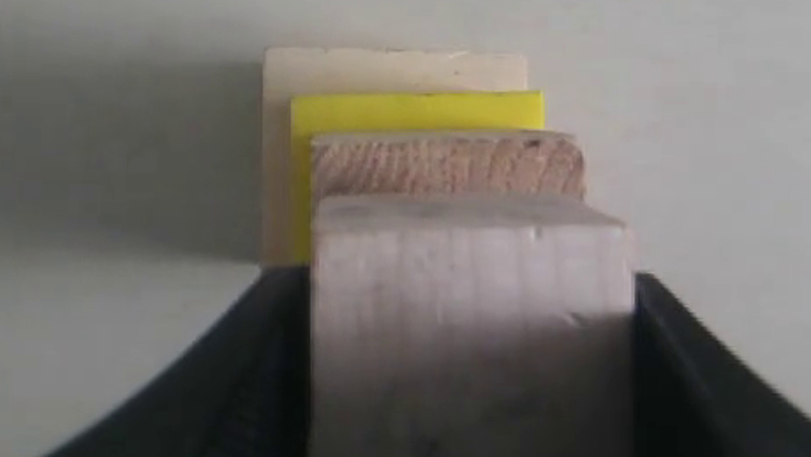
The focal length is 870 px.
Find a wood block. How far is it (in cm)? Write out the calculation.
Pixel: (473, 314)
Opposite edges: (312, 380), (628, 380)
Size in pixels = 628 - 312 = 316 px
Real size ≈ 3.7 cm
Distance from the camera = focal length × real size / size in pixels = 870 × 3.7 / 316 = 10.2 cm
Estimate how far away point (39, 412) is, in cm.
31.8
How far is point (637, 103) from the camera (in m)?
0.352
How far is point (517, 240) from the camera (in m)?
0.105
